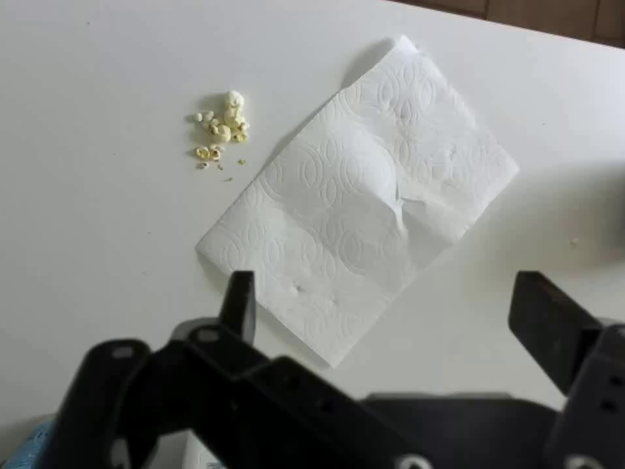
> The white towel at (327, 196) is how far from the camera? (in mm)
449
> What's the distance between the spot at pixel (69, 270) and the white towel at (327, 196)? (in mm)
243
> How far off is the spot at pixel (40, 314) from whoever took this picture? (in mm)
417
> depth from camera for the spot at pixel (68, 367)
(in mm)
426
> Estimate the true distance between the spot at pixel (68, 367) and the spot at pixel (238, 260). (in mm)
183
